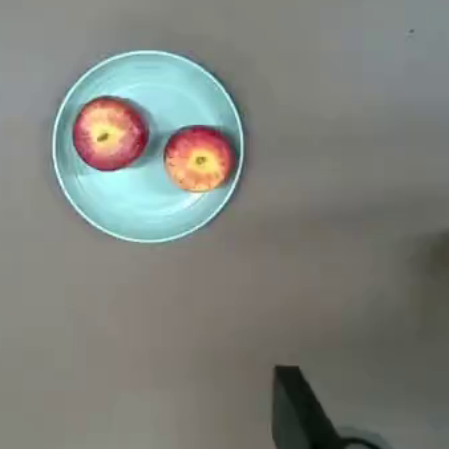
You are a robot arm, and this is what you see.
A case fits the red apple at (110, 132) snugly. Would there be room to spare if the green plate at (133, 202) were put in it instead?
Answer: no
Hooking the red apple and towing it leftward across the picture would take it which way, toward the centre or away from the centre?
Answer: away from the centre
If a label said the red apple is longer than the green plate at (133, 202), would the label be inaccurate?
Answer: yes
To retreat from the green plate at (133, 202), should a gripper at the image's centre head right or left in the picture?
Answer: right
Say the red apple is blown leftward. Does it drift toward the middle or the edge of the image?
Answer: the edge
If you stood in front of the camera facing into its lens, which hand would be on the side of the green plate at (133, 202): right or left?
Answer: right
